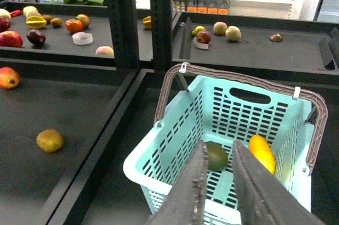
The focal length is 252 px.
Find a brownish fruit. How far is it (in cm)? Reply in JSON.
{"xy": [50, 141], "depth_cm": 66.2}
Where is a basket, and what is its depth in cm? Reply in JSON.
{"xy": [249, 109], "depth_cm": 66.7}
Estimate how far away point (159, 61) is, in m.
0.946
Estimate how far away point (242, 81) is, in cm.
43.2
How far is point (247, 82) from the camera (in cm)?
43.0
